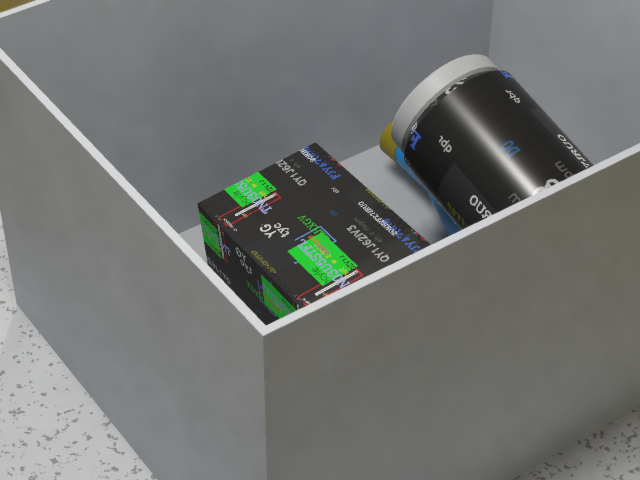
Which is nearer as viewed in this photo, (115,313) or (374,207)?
(115,313)

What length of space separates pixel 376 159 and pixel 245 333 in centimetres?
44.1

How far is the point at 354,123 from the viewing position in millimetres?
1116

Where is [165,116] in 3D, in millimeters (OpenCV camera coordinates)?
(-99, -80, 1002)

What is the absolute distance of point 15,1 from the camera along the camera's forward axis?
2834 millimetres

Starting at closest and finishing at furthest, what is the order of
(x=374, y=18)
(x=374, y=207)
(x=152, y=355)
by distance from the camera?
(x=152, y=355) < (x=374, y=207) < (x=374, y=18)

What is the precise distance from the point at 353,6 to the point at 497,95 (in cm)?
16.4

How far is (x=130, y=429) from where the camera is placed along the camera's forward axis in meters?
0.920

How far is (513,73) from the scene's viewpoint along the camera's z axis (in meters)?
1.146

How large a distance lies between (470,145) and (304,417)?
236 mm

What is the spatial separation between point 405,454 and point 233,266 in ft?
0.712

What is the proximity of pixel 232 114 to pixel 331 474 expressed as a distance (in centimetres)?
32.3

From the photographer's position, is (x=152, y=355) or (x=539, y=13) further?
(x=539, y=13)

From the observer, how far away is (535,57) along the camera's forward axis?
1116 millimetres

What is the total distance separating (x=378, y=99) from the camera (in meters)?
1.117

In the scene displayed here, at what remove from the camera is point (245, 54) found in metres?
1.013

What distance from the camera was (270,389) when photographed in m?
0.722

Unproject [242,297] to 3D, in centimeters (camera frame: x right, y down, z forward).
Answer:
(-5.0, 3.7, 100.6)

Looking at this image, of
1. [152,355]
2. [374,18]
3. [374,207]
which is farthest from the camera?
[374,18]

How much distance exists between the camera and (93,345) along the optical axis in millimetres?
916

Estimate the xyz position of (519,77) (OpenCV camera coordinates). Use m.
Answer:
(0.146, -0.119, 1.142)

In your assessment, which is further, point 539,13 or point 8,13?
point 539,13

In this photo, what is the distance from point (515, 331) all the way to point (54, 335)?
312 millimetres
